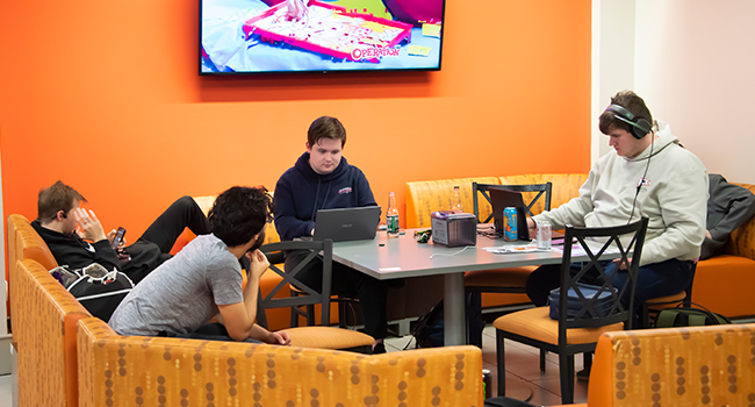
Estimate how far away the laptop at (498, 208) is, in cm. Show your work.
Opposite edges: (490, 187), (528, 240)
Physical size ≈ 33.6 cm
Size in the image = √((528 − 490)² + (240 − 187)²) = 65 px
Focal length ≈ 670 px
Depth = focal length × physical size / size in the image = 670 × 33.6 / 65 = 346.3 cm
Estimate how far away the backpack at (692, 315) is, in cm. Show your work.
Opposite edges: (654, 325), (730, 321)
Physical size ≈ 32.4 cm
Size in the image = √((730 − 654)² + (325 − 321)²) = 76 px
Depth = focal length × physical size / size in the image = 670 × 32.4 / 76 = 285.6 cm
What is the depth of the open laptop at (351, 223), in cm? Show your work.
Opposite edges: (314, 226), (379, 221)
Physical size ≈ 33.0 cm
Size in the image = √((379 − 314)² + (226 − 221)²) = 65 px
Depth = focal length × physical size / size in the image = 670 × 33.0 / 65 = 340.2 cm
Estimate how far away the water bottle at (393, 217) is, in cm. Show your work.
Opposite edges: (391, 191), (393, 237)
Physical size ≈ 25.1 cm
Size in the image = √((393 − 391)² + (237 − 191)²) = 46 px
Depth = focal length × physical size / size in the image = 670 × 25.1 / 46 = 365.6 cm
